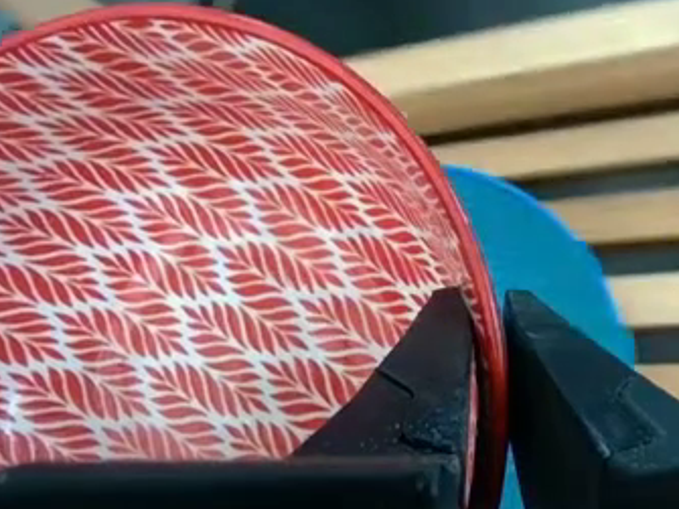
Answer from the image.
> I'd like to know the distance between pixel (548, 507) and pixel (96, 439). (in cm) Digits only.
10.0
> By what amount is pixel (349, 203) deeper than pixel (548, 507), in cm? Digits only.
5.6
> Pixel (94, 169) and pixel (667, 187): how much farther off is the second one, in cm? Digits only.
5.2
